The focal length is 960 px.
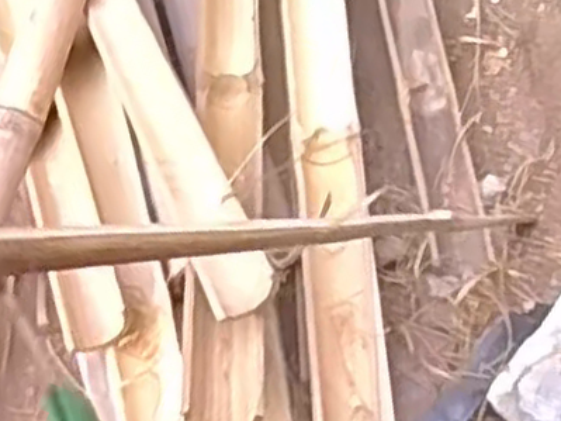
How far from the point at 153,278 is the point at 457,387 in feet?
0.872

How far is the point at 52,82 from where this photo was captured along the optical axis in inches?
35.49

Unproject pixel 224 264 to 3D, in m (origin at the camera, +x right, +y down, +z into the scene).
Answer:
(-0.042, 0.040, 0.723)

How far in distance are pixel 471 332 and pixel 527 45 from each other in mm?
370

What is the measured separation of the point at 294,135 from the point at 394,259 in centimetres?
14.5

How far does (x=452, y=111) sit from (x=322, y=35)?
15.1 cm

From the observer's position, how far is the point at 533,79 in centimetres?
101.4

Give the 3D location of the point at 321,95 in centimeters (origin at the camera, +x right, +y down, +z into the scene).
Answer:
(3.9, -11.1, 91.0)

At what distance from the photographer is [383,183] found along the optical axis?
3.114 ft

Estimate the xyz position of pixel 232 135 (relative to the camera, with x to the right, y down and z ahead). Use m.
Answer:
(-0.044, -0.069, 0.879)

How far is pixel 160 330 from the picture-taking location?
0.785 metres

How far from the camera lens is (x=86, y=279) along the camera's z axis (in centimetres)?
79.0

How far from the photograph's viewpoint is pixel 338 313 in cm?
81.7

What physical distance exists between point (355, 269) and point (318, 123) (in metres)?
0.148

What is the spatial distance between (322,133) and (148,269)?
20.9 centimetres

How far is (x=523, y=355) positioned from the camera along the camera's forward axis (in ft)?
2.385

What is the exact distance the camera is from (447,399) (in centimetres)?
79.5

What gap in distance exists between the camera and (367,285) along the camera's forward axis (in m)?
0.807
